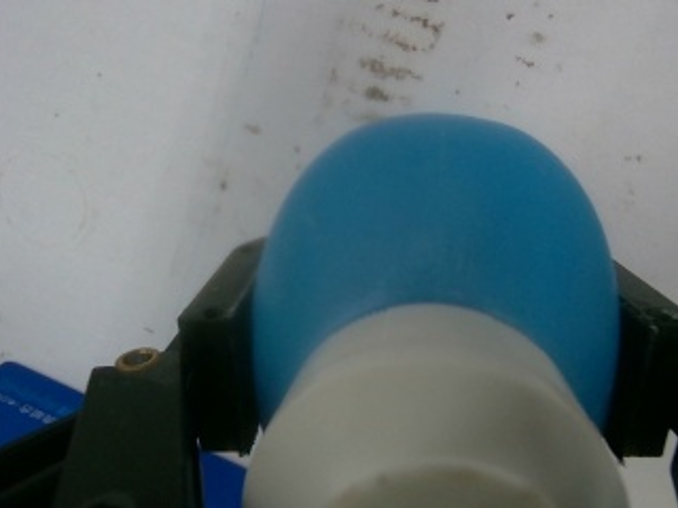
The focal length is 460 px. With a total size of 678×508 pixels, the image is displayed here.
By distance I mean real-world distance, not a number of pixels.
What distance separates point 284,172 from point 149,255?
8.7 cm

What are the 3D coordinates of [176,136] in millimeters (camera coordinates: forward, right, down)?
(228, -78, -57)

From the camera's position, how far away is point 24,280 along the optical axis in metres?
0.266

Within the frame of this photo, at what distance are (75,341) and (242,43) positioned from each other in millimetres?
189

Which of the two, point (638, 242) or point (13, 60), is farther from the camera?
point (13, 60)

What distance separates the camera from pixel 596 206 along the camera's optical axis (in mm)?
201

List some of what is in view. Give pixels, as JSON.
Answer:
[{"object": "white collar", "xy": [437, 413]}]

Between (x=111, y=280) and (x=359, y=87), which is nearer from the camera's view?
(x=359, y=87)

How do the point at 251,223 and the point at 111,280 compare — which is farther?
the point at 111,280

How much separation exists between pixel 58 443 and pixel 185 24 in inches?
7.84

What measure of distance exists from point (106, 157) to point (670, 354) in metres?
0.247

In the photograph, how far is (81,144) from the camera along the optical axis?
9.38 inches

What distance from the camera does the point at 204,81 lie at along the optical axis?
0.219 metres

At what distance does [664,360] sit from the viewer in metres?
0.069

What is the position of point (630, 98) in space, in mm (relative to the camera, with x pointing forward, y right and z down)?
(188, 125, -67)

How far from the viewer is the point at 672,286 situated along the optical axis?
0.204 meters

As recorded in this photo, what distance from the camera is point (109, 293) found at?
258 mm

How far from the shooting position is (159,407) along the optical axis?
0.062 m
